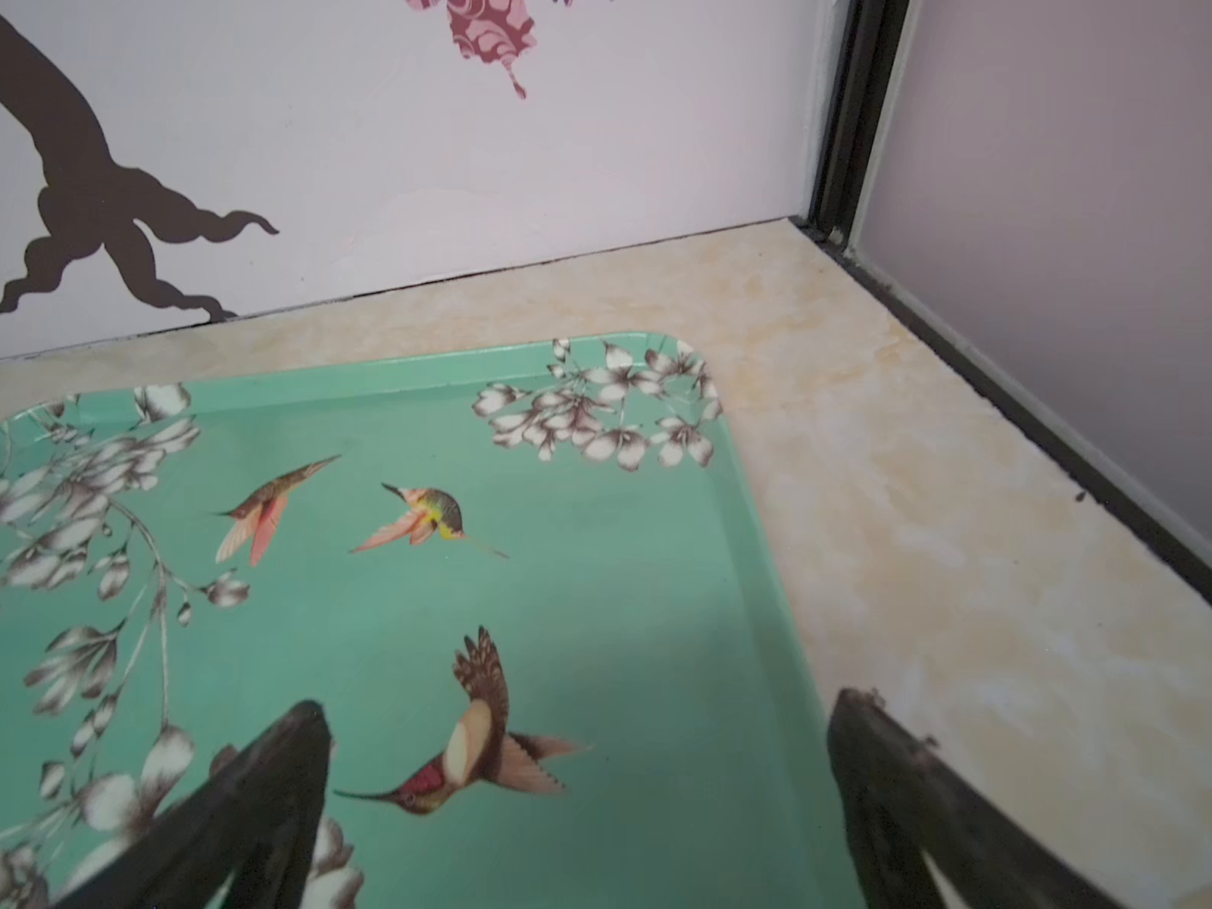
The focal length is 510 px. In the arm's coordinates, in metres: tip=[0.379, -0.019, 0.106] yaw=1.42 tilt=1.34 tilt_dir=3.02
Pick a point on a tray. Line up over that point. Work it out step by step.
Tray: pixel (84, 657)
Spot straight below the gripper: (615, 862)
Gap right in the picture ≈ -0.227 m
Gap up in the picture ≈ 0.068 m
Picture right, in the arm's axes = (cos(yaw), sin(yaw)) = (cos(1.42), sin(1.42)) = (0.150, 0.989)
Picture up, in the arm's axes = (-sin(yaw), cos(yaw)) = (-0.989, 0.150)
Move = gap right * picture right + gap up * picture up = -0.227 * (0.150, 0.989) + 0.068 * (-0.989, 0.150) = (-0.101, -0.214) m
Goal = tip + move = (0.379, -0.019) + (-0.101, -0.214) = (0.278, -0.233) m
Length of the move = sqrt((-0.101)^2 + (-0.214)^2) = 0.237 m
Lined up to begin with (within 0.02 m)? 0.237 >= 0.02, so no
